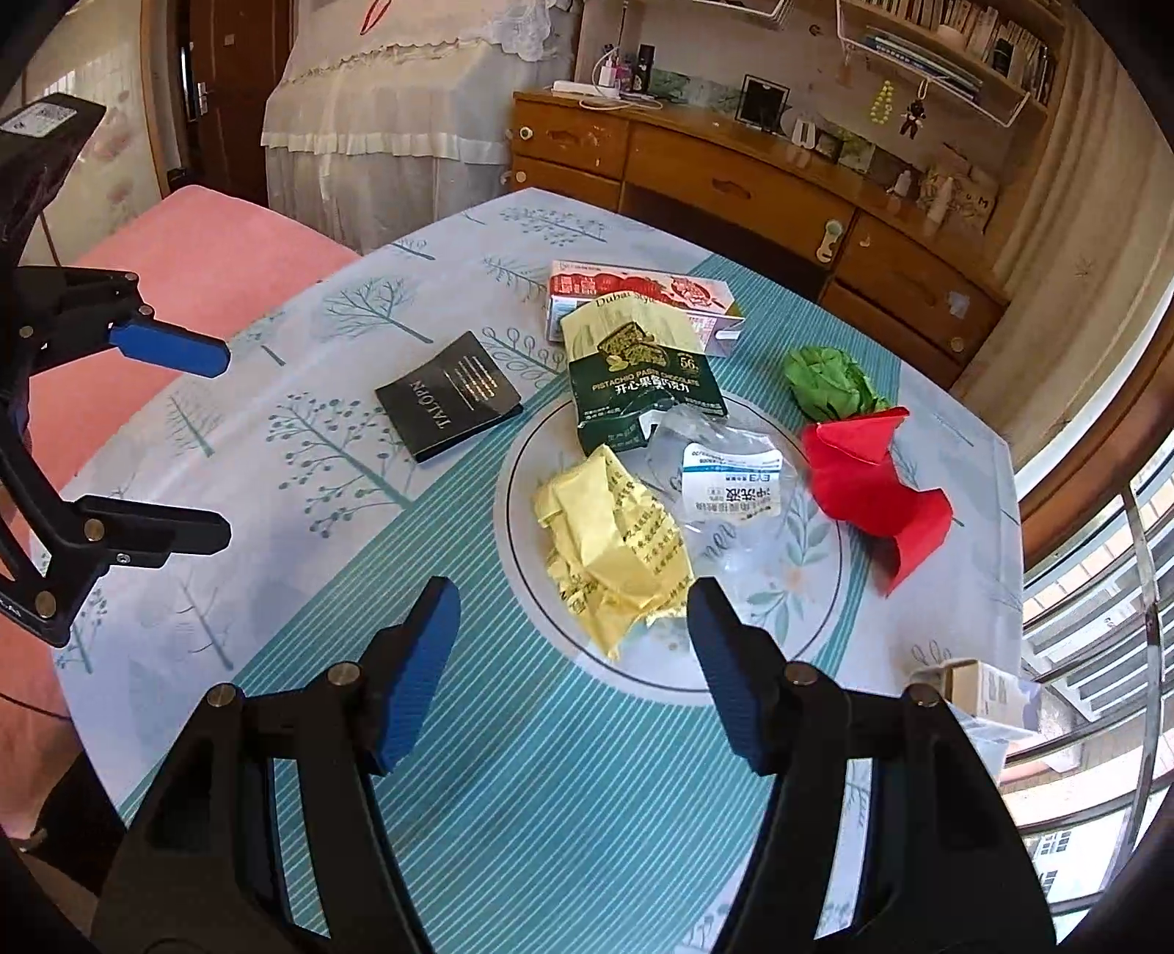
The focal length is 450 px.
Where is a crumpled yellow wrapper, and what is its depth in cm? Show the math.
Location: (613, 543)
Opposite edges: (559, 473), (657, 618)
Apparent size = √((657 - 559)² + (618 - 473)²) = 175 px
Physical size ≈ 7.0 cm
Depth = focal length × physical size / apparent size = 450 × 7.0 / 175 = 18.0 cm
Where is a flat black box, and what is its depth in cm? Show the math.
Location: (449, 396)
Opposite edges: (397, 433), (499, 369)
Apparent size = √((499 - 397)² + (433 - 369)²) = 120 px
Physical size ≈ 7.1 cm
Depth = focal length × physical size / apparent size = 450 × 7.1 / 120 = 26.6 cm
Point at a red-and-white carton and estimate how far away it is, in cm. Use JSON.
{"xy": [638, 290], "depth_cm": 29.2}
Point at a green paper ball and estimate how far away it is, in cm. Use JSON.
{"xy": [829, 378], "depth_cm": 27.0}
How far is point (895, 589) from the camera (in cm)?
21.7
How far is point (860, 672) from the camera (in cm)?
18.6
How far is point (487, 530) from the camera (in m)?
0.22
